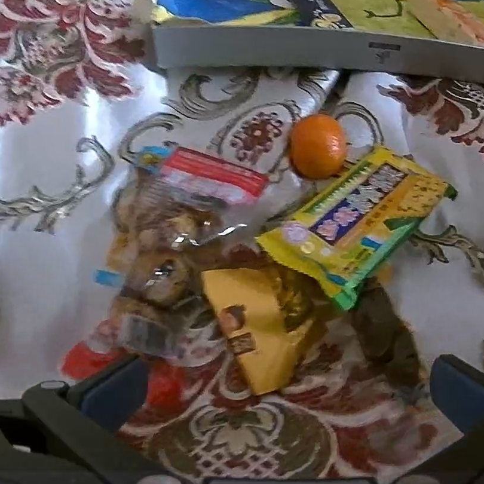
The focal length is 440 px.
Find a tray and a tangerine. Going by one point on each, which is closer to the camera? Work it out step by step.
Tray: pixel (363, 56), depth ≈ 29.4 cm
Tangerine: pixel (318, 145), depth ≈ 24.0 cm
Comparison: 24.0 < 29.4
Closer to the camera: tangerine
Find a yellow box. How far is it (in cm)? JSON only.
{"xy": [256, 320], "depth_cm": 19.7}
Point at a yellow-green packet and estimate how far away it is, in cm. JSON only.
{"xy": [358, 224], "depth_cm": 22.0}
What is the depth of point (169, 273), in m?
0.20
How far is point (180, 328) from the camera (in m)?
0.20
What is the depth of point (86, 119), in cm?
26.1
